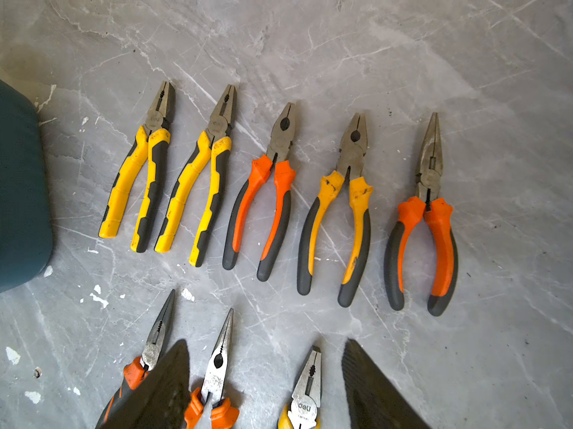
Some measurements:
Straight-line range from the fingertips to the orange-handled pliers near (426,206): 195 mm.
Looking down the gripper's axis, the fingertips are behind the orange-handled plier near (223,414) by 50 mm.
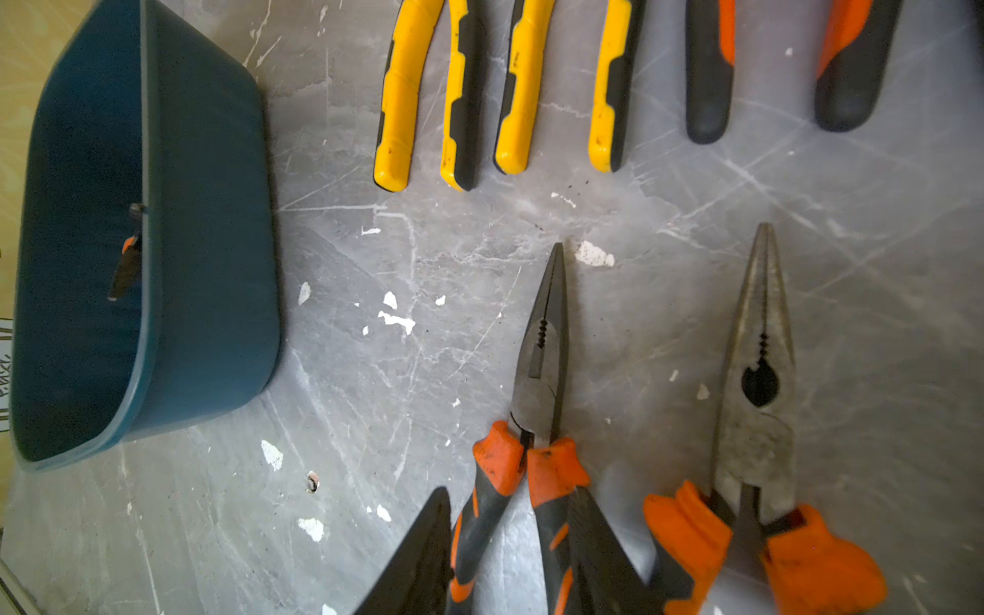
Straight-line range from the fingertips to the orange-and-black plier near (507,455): 28 mm.
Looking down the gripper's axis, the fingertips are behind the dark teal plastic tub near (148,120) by 106 mm.
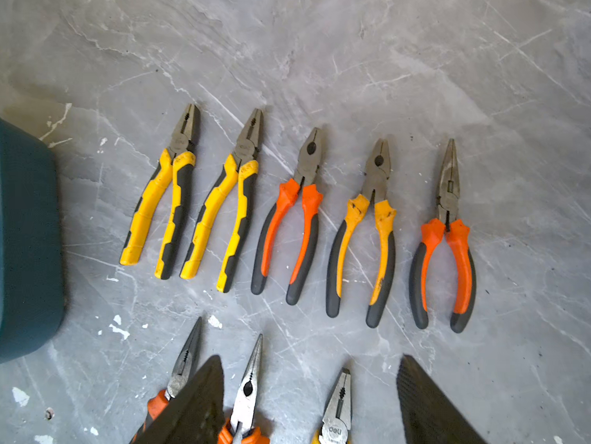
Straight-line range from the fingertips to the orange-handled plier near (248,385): 172 mm.
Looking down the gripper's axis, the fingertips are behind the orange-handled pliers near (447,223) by 158 mm.
